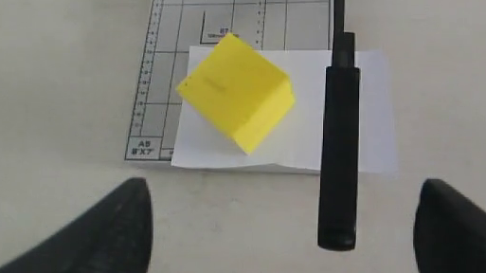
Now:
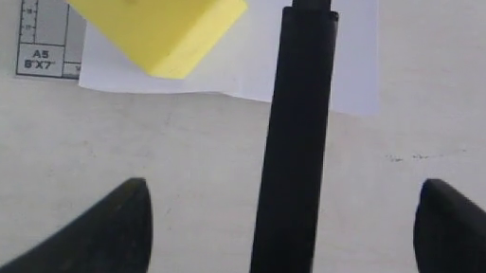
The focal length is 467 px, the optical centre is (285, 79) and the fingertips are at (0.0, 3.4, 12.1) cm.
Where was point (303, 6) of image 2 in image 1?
[339, 66]
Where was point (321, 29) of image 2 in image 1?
[352, 78]
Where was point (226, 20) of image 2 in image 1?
[282, 107]
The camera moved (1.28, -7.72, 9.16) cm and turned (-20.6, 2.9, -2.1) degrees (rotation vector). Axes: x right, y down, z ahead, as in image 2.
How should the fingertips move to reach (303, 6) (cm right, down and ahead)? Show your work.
In image 1: (339, 66)
Lens distortion: small
With the camera's turn undone = (339, 66) rotated by (20.6, -2.9, 2.1) degrees = (322, -109)
Disparity in y = -109 − 6 = -115 px
Pixels from centre = -109 − 79 = -188 px
Depth = (focal length × move down − pixels from centre × move ahead) / disparity = (467 × (-7.72) − (-188) × 9.16) / (-115) = (-3605.24 − (-1722.08)) / (-115) = -1883.16 / (-115) = 16.4 cm
Right of the camera = (x − centre x) × depth / focal length = (303 − 285) × 16.4 / 467 = 0.6 cm
Down from the camera = (y − centre y) × depth / focal length = (6 − 79) × 16.4 / 467 = -2.6 cm
From the fingertips = (right, down, depth) − fingertips = (0.6, -2.6, 16.4) − (0.0, 3.4, 12.1) = (0.6, -6.0, 4.3) cm
Between the fingers? no
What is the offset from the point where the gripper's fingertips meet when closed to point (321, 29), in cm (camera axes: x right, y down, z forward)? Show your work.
In image 1: (352, 78)
Lens distortion: small
With the camera's turn undone = (352, 78) rotated by (20.6, -2.9, 2.1) degrees = (335, -95)
Disparity in y = -95 − 29 = -124 px
Pixels from centre = -95 − 79 = -174 px
Depth = (focal length × move down − pixels from centre × move ahead) / disparity = (467 × (-7.72) − (-174) × 9.16) / (-124) = (-3605.24 − (-1593.84)) / (-124) = -2011.4 / (-124) = 16.2 cm
Right of the camera = (x − centre x) × depth / focal length = (321 − 285) × 16.2 / 467 = 1.2 cm
Down from the camera = (y − centre y) × depth / focal length = (29 − 79) × 16.2 / 467 = -1.7 cm
From the fingertips = (right, down, depth) − fingertips = (1.2, -1.7, 16.2) − (0.0, 3.4, 12.1) = (1.2, -5.1, 4.1) cm
Between the fingers? no
